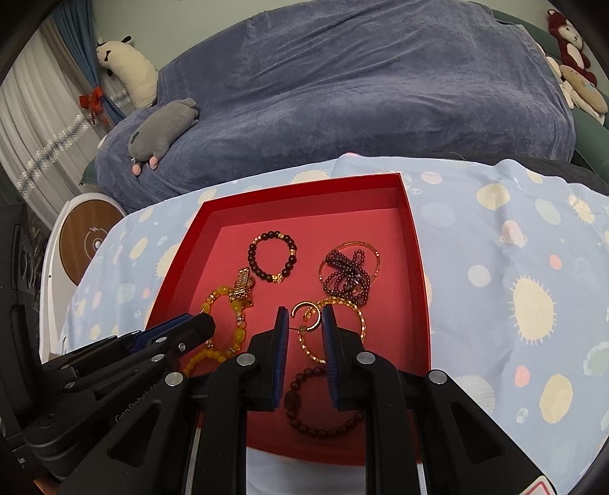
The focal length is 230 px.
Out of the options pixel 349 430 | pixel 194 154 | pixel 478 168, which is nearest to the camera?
pixel 349 430

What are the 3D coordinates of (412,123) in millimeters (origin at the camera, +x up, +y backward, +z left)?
(410, -592, -330)

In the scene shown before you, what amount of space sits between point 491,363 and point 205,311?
0.905 feet

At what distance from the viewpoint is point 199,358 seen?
0.651 feet

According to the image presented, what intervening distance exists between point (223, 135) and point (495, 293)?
0.903 metres

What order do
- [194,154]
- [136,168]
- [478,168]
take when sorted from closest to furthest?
[478,168]
[194,154]
[136,168]

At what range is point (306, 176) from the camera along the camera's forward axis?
0.339 m

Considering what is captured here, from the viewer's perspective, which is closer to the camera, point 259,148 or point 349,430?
point 349,430

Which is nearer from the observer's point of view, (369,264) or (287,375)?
(287,375)

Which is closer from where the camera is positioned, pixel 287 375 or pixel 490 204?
pixel 287 375

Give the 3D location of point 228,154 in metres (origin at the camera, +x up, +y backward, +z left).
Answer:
(0.365, -0.759, 0.276)

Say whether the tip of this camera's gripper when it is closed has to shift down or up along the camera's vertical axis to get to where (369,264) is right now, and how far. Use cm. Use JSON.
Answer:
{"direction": "up", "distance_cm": 2.8}

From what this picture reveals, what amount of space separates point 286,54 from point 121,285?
3.644ft

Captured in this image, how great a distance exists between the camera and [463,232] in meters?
0.207

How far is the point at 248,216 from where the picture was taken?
29.2 centimetres

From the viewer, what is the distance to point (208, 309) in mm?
236

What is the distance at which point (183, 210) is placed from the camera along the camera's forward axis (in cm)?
39.8

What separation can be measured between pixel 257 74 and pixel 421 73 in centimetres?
74.6

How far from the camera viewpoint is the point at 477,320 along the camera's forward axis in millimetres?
154

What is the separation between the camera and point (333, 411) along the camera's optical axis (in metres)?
0.148

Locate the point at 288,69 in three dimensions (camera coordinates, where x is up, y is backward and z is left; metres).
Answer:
(0.846, -0.820, 0.077)

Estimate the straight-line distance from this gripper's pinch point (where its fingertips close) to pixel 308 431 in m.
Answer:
0.095

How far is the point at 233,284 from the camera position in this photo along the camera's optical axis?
25.0 centimetres

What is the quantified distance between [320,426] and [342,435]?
0.018 meters

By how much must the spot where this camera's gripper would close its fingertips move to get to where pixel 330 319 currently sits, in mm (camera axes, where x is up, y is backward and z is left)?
(7, 22, -11)

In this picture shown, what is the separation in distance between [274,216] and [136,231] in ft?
1.191

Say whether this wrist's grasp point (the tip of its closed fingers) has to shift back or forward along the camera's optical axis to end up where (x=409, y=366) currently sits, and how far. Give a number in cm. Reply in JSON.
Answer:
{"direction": "forward", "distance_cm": 2.4}
